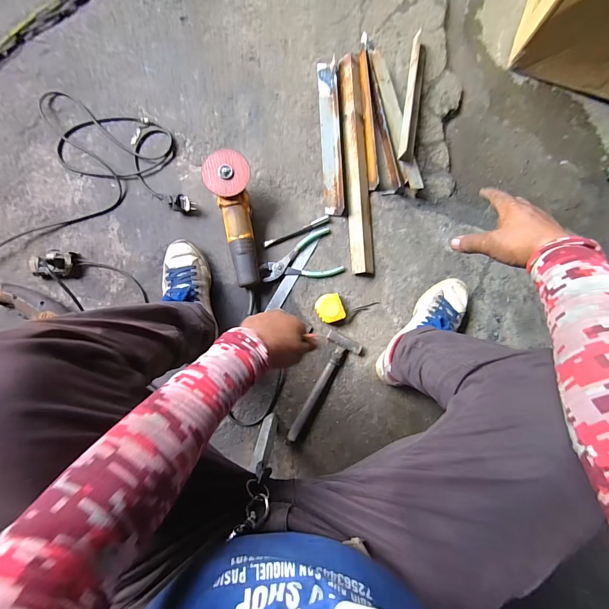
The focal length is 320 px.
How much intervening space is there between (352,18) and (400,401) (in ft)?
3.27

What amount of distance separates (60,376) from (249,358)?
6.27 inches

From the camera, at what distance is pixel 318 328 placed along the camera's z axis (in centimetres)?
75.3

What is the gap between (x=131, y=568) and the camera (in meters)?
0.29

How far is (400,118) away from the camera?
0.78m

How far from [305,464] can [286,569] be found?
0.49 metres

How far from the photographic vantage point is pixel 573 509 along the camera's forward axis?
26.4 cm

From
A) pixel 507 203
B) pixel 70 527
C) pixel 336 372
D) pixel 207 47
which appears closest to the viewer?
pixel 70 527

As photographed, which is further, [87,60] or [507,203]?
[87,60]

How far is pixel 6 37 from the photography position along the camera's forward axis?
2.544ft

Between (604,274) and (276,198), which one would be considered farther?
(276,198)

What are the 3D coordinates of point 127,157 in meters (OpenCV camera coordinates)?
(-0.421, -0.350, 0.761)

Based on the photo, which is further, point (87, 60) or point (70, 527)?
point (87, 60)

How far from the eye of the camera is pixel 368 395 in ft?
2.42

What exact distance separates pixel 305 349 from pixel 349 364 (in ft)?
1.16

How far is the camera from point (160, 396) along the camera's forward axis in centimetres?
27.9

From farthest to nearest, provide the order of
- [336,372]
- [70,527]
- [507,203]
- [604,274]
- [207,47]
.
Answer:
[207,47] → [336,372] → [507,203] → [604,274] → [70,527]

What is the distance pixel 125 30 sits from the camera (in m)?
0.80

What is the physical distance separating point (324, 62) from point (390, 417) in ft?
2.94

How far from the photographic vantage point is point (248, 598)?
9.40 inches

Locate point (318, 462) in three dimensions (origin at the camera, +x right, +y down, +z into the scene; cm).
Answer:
(3.2, 35.7, 72.3)

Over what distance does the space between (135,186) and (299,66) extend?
51.9 centimetres

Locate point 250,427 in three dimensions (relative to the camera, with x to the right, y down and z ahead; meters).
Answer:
(-0.122, 0.279, 0.727)
